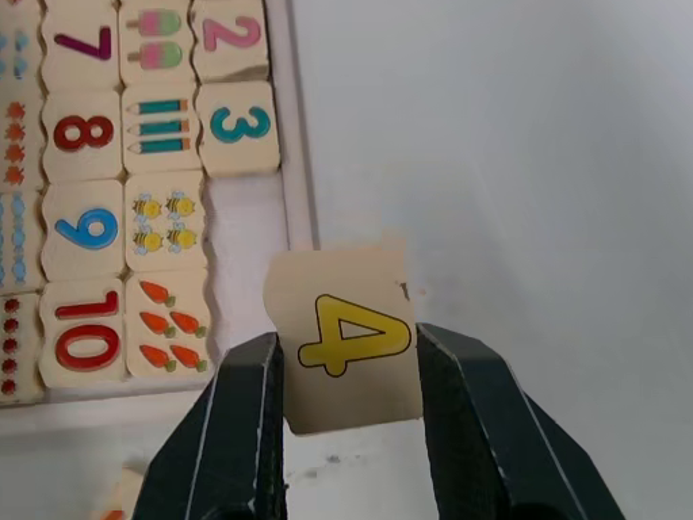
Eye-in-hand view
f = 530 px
is the small tile @ (x=83, y=213) thinner than 4.4cm across
yes
What depth does the camera see the puzzle board @ (x=65, y=125) at? Report lengths in cm. Just the number.
18.8
How far does the small tile @ (x=83, y=213) lie from the point of view of this shot? Report lengths in cm. Just the number.
18.2
